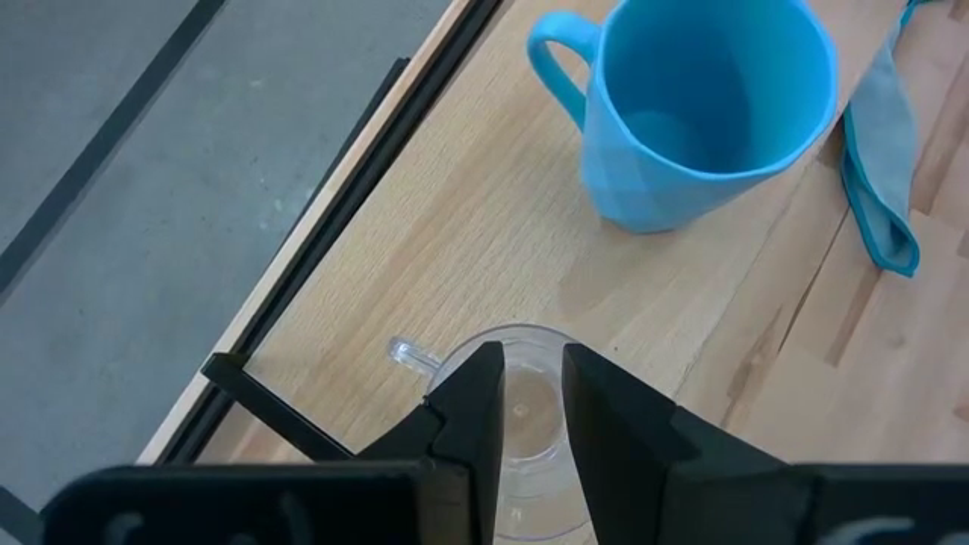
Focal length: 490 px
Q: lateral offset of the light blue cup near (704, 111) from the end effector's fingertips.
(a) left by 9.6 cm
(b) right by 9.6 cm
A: b
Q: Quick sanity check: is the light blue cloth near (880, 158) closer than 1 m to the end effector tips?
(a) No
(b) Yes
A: b
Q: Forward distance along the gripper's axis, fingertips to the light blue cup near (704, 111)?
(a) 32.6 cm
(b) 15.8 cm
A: b
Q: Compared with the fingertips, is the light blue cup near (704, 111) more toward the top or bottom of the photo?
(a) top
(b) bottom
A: a
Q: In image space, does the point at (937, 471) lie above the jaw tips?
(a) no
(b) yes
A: a
